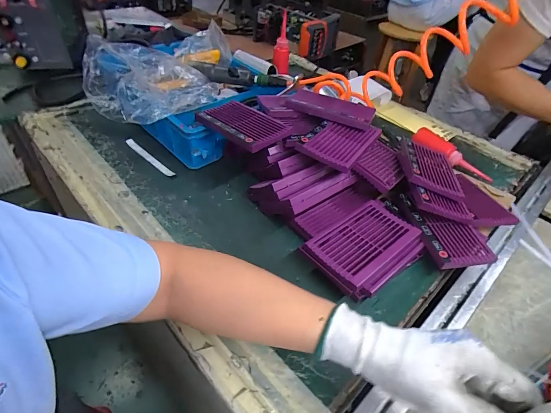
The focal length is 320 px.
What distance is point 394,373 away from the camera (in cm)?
24.0

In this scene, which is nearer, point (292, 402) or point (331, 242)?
point (292, 402)

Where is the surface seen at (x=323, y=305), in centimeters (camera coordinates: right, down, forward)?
(4.4, 8.9, 29.0)

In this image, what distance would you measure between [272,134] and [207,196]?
0.495ft

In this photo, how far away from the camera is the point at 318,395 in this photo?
1.103 ft

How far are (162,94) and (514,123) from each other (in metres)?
0.972

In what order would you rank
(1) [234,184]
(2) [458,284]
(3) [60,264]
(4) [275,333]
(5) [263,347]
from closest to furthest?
1. (3) [60,264]
2. (4) [275,333]
3. (5) [263,347]
4. (2) [458,284]
5. (1) [234,184]

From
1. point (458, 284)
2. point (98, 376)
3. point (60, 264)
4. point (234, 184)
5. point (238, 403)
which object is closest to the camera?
point (60, 264)

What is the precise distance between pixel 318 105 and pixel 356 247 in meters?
0.268

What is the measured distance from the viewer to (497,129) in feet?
2.963

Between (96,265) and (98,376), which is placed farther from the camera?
(98,376)

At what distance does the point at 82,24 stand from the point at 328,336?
1.168m

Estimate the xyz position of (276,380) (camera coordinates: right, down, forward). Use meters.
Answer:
(0.001, 0.185, 0.342)

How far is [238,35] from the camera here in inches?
77.60

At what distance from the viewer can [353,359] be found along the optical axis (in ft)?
0.864

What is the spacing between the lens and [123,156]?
593 millimetres

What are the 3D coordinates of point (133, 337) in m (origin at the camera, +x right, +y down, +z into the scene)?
(-0.463, 0.426, 1.049)

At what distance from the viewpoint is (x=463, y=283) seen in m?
0.479

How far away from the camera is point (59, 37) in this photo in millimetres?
757

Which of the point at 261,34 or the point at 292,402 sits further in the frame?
the point at 261,34

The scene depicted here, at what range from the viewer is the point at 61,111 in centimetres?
66.8

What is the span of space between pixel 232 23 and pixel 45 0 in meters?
1.594

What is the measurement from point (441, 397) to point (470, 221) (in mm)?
342
